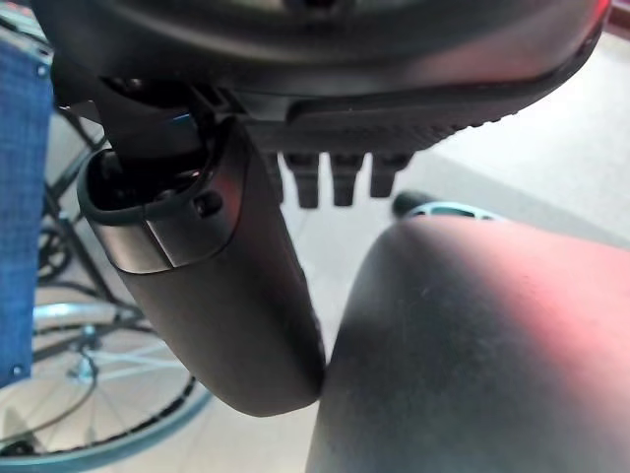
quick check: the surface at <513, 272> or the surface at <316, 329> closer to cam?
surface at <513, 272>
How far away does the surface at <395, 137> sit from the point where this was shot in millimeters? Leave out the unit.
71
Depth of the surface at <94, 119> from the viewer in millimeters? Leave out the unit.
51
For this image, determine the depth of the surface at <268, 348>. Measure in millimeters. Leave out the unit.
77
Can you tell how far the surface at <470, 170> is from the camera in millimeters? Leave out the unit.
579
